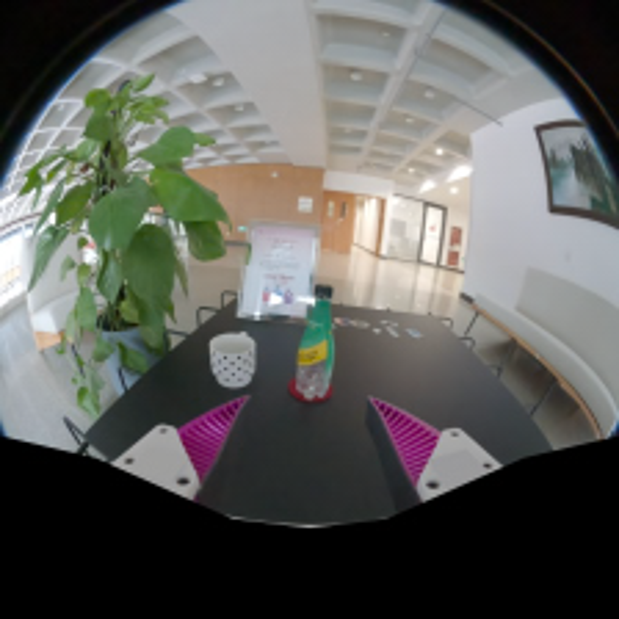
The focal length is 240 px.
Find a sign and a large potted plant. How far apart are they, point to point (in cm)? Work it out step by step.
Sign: pixel (277, 277), depth ≈ 77.8 cm
Large potted plant: pixel (139, 266), depth ≈ 48.8 cm
Gap in the image plane ≈ 32.3 cm
Depth gap = 77.8 - 48.8 = 29.0 cm
Distance = √(gap in the image plane² + depth gap²) = √(32.3² + 29.0²) = 43.4 cm
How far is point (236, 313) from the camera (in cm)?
82.0
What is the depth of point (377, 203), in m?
6.28
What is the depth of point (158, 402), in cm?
34.8
